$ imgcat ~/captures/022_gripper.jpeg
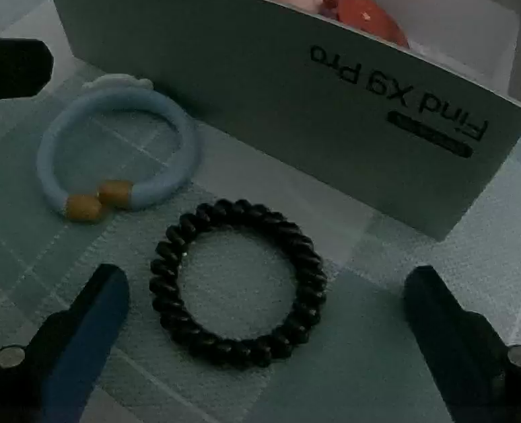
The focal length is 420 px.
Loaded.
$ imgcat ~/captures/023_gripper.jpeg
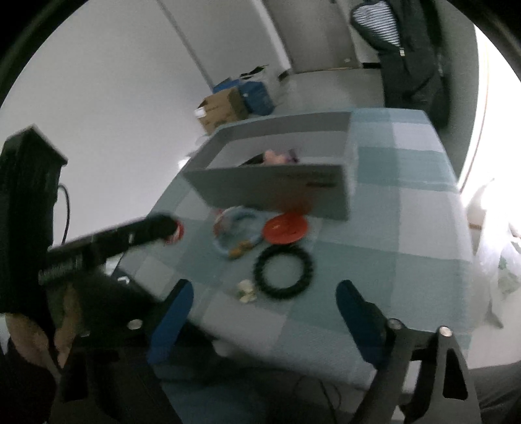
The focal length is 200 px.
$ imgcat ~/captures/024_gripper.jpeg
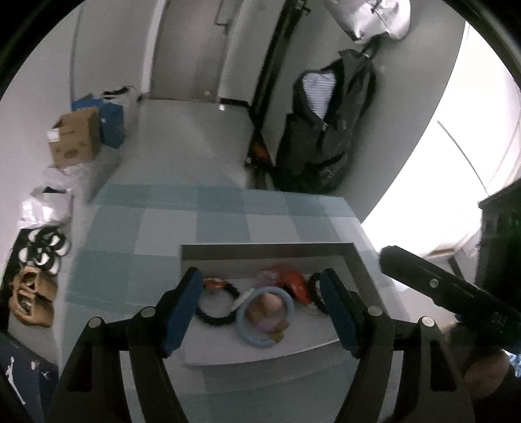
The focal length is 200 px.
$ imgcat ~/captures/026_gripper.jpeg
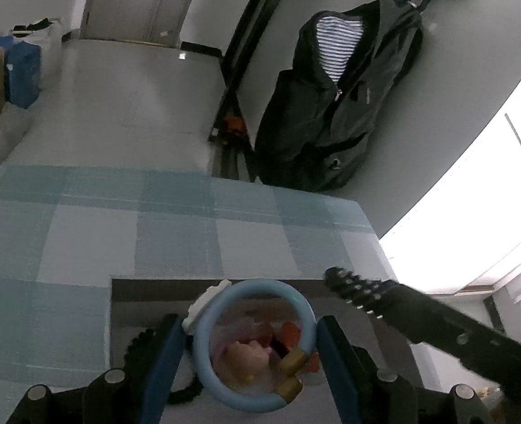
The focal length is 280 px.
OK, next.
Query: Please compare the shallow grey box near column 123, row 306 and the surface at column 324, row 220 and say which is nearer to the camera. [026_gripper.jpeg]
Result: the shallow grey box near column 123, row 306
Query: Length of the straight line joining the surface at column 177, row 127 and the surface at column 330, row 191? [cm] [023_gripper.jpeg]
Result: 120.1 cm
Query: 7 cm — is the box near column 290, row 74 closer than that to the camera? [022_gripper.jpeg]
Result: no
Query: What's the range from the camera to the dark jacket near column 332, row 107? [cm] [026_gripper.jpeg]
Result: 45.1 cm
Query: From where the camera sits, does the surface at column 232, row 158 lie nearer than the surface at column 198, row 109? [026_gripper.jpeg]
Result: yes
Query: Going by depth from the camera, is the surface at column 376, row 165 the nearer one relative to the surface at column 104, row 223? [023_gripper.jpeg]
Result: yes
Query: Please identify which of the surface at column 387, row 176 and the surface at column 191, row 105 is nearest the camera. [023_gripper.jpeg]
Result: the surface at column 387, row 176
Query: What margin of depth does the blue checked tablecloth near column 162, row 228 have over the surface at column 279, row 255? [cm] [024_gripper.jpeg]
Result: 3.7 cm
